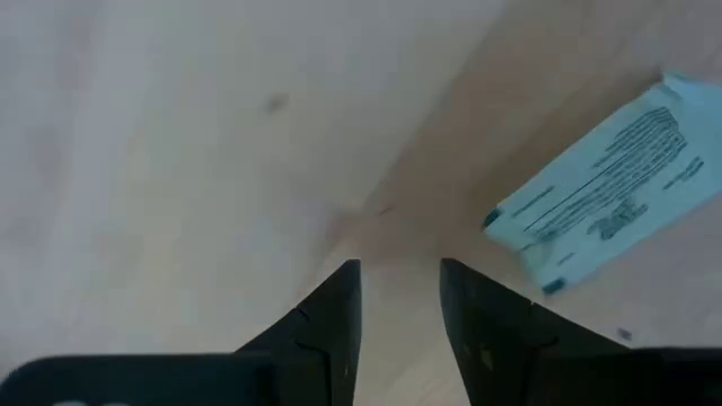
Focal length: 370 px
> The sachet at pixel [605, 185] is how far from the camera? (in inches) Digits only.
3.6
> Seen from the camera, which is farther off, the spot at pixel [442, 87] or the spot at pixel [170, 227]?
spot at pixel [170, 227]
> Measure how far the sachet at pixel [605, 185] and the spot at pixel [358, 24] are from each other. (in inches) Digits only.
2.9
